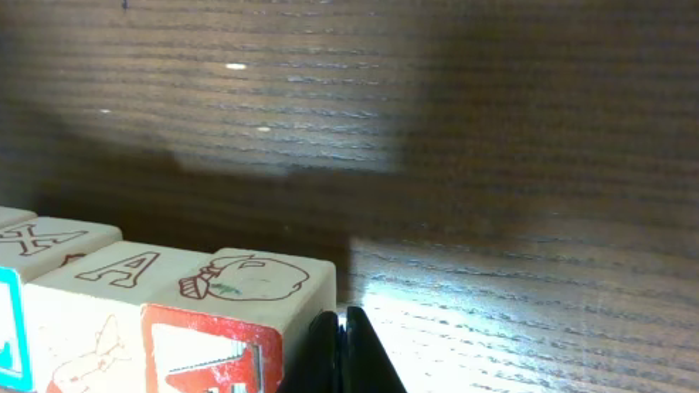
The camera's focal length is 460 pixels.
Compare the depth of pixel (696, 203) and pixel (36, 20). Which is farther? pixel (36, 20)
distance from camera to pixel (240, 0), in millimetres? approximately 113 mm
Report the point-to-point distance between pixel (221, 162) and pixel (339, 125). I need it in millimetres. approximately 34 mm
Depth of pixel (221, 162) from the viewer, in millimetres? approximately 123 mm
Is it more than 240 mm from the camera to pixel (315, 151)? no
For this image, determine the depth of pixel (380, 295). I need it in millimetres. approximately 120 mm
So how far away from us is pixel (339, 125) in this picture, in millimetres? approximately 113 mm
